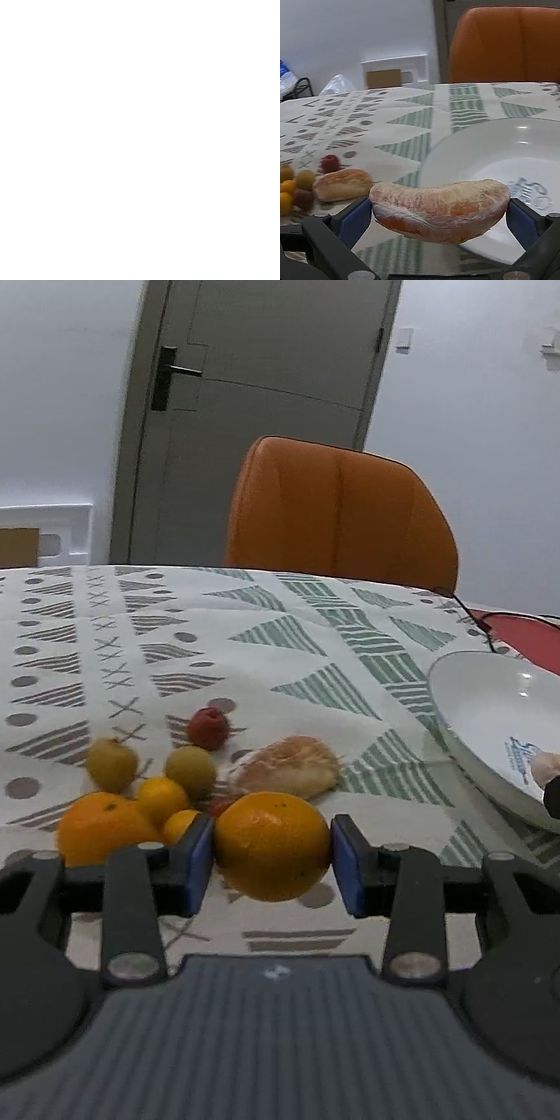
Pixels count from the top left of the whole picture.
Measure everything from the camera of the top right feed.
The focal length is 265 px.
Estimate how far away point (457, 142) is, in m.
0.29
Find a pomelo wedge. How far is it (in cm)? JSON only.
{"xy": [440, 210], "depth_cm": 12.2}
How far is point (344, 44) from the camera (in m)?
1.71
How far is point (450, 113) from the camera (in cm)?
41.8
